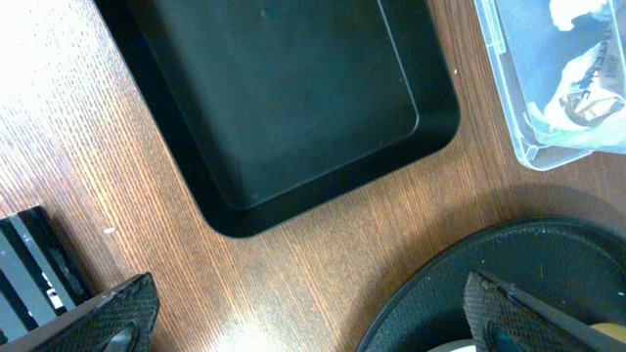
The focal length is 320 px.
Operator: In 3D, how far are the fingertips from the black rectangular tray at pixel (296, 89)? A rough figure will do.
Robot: 0.17 m
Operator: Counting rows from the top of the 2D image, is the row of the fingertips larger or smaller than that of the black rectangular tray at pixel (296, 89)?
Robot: larger
